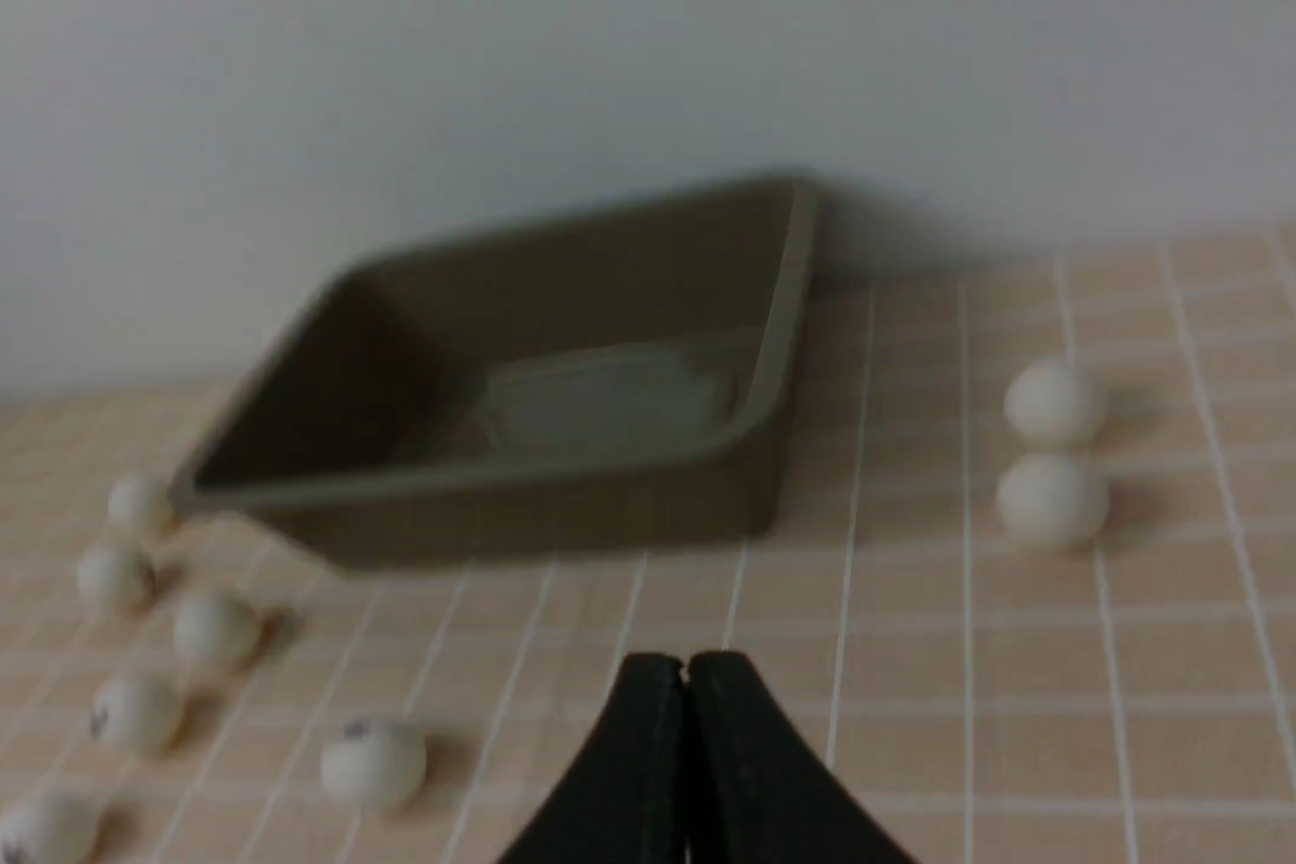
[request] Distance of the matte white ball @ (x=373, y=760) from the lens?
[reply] 17 in
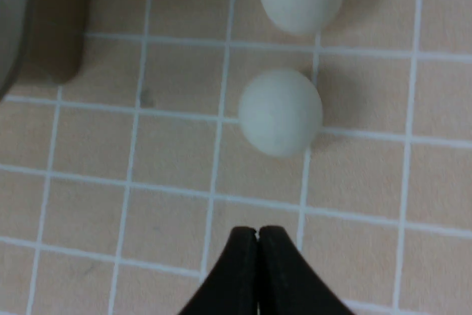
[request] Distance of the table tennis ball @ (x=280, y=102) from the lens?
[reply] 8 in
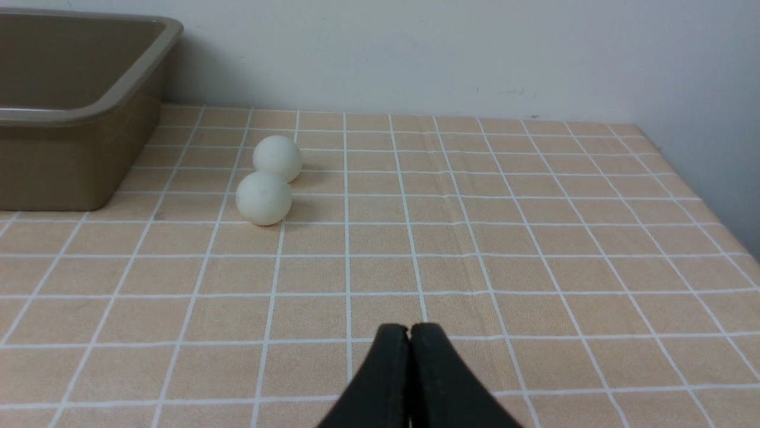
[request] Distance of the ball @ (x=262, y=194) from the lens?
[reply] 15 in
